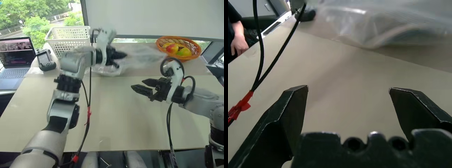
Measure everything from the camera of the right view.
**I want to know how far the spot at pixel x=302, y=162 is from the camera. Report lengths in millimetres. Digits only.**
44

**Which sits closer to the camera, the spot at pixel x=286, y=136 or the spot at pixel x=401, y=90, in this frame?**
spot at pixel x=286, y=136

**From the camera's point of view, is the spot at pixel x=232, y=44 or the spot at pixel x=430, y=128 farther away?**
spot at pixel x=232, y=44

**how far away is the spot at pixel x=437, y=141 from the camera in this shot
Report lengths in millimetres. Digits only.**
48

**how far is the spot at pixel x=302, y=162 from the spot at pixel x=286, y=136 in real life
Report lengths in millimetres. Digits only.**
21

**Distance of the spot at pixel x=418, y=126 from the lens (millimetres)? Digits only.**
68

